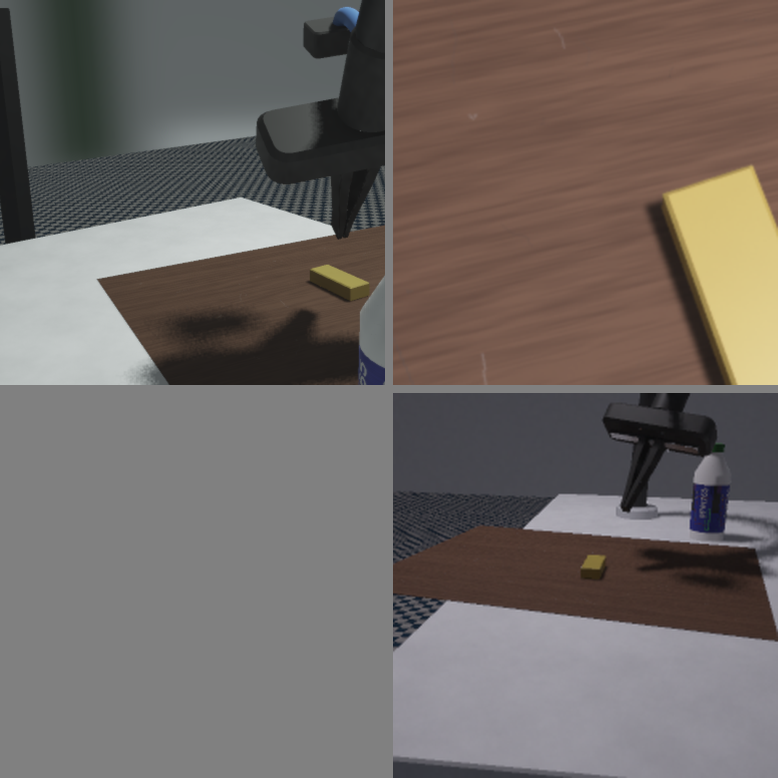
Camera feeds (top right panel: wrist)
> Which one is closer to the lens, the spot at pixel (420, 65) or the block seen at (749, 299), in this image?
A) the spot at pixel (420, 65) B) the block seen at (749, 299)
B
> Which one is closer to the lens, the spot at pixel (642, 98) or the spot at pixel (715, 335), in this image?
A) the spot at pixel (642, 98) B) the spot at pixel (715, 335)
B
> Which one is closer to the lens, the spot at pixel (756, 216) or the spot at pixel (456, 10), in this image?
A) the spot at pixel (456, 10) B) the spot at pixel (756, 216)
B
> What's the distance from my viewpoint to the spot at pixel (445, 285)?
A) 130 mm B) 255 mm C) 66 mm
B
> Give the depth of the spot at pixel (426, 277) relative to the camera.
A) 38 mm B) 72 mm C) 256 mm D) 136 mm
C
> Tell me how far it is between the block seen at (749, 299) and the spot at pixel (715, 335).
12 mm
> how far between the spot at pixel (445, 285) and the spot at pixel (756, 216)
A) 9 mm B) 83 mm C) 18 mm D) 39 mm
B
